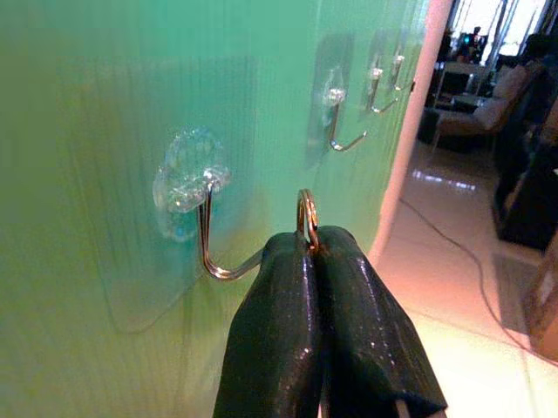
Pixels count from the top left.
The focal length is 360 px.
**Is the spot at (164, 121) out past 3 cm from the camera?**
yes

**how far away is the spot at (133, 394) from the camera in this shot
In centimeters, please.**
Somewhere near 10.0 cm.

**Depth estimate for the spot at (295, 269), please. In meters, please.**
0.074 m or so.

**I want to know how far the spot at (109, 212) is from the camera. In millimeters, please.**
74 mm from the camera.

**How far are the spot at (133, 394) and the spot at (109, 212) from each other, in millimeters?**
About 58 mm apart.

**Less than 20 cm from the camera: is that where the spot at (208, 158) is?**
yes

